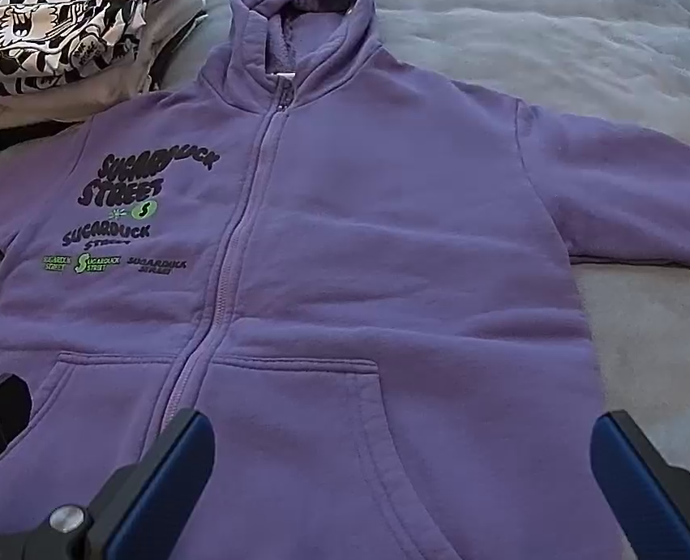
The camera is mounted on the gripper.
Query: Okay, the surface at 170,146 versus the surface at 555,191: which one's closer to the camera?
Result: surface at 555,191
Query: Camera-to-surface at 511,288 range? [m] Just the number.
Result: 0.311
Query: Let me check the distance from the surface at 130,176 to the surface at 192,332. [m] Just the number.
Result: 0.207
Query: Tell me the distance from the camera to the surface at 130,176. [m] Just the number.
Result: 0.441
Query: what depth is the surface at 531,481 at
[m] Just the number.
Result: 0.225
